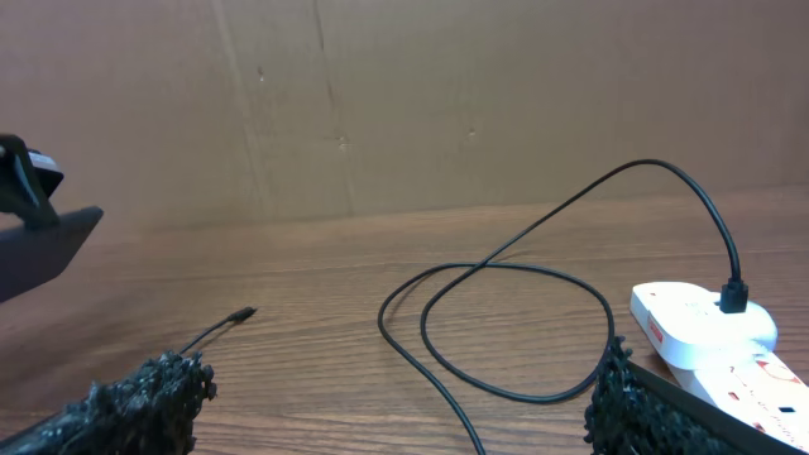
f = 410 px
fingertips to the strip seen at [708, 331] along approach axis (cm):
14.6
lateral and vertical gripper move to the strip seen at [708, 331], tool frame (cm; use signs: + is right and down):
(+20.4, +10.5)
